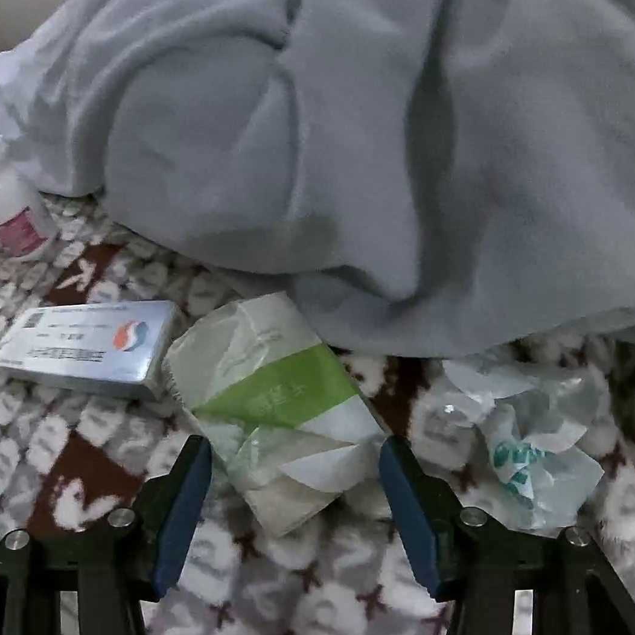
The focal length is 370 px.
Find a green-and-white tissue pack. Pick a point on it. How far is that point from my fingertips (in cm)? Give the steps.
Where the fingertips would meet: pixel (292, 452), depth ≈ 12.9 cm
Green-and-white tissue pack: pixel (294, 435), depth ≈ 11.6 cm
Forward = object depth - fingertip depth = 11.6 - 12.9 = -1.3 cm
Right of the fingertips ≈ 0.1 cm
Down from the fingertips ≈ -1.0 cm
Distance = √(forward² + right² + down²) = √((-1.3)² + 0.1² + (-1.0)²) = 1.6 cm
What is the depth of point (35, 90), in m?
0.185
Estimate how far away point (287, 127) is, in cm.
10.4
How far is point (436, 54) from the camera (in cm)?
7.8
